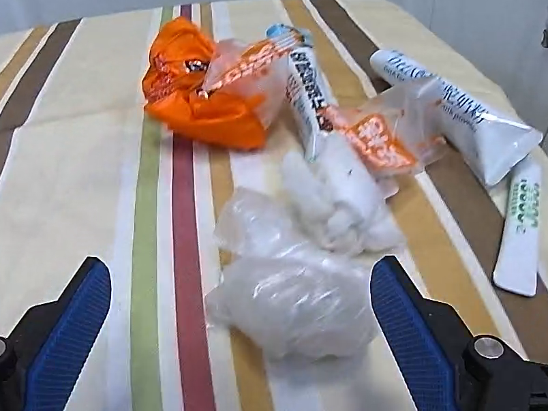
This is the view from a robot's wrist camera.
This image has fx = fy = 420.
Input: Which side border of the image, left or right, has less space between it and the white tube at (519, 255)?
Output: right
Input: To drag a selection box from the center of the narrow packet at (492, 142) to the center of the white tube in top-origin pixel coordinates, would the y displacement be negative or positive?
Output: positive
